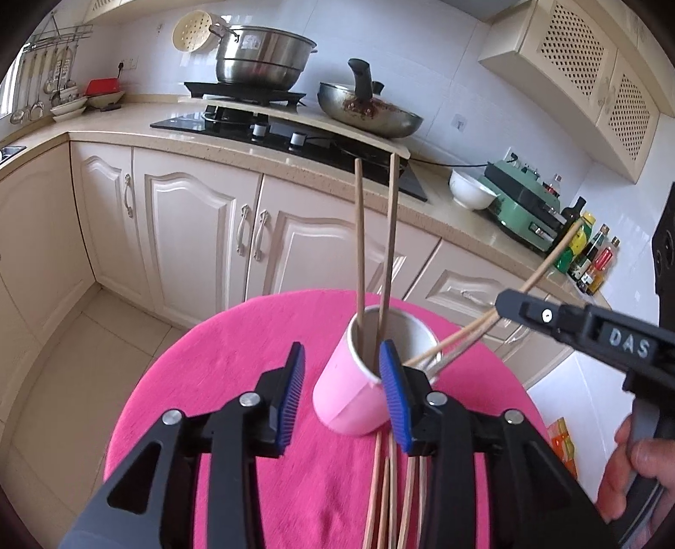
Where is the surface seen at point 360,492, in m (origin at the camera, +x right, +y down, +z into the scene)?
(0.020, 0.195, 0.176)

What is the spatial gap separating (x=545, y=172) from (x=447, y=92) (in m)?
0.569

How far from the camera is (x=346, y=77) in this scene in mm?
790

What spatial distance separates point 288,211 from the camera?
0.553m

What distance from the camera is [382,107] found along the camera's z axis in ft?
1.743

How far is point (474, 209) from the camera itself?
26.76 inches

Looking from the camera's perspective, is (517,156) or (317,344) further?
(517,156)

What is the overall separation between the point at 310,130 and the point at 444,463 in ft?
2.364

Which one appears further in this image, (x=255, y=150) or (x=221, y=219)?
(x=221, y=219)

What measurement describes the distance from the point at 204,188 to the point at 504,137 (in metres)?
1.088

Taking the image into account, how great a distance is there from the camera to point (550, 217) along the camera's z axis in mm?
556

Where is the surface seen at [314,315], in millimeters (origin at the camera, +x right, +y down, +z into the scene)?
(-28, 52, 329)

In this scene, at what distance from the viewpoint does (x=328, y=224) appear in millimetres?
561

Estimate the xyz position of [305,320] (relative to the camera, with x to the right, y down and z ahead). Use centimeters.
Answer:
(-3.9, 5.6, 31.7)

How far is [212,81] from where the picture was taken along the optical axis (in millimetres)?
837

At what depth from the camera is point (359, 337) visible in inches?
7.80

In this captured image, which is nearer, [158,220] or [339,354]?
[339,354]

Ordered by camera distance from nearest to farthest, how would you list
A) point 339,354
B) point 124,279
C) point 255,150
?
point 339,354 < point 255,150 < point 124,279

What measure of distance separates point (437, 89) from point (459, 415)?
3.540 ft

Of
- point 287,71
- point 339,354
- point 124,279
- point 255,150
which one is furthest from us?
point 124,279

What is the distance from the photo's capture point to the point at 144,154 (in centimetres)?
48.6

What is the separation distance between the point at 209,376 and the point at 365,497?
0.187 m

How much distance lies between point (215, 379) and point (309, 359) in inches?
4.14
